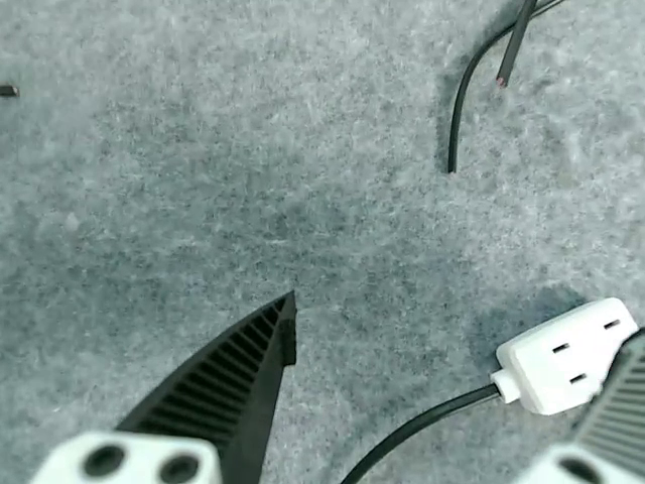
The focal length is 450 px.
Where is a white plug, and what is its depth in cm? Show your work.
Location: (556, 365)
Edge pixels: (501, 394), (637, 326)
Apparent size = √((637 - 501)² + (394 - 326)²) = 152 px
Real size ≈ 5.5 cm
Depth = focal length · real size / apparent size = 450 · 5.5 / 152 = 16.3 cm
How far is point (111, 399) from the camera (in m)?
0.186
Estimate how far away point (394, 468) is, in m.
0.183
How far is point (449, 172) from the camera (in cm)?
19.2
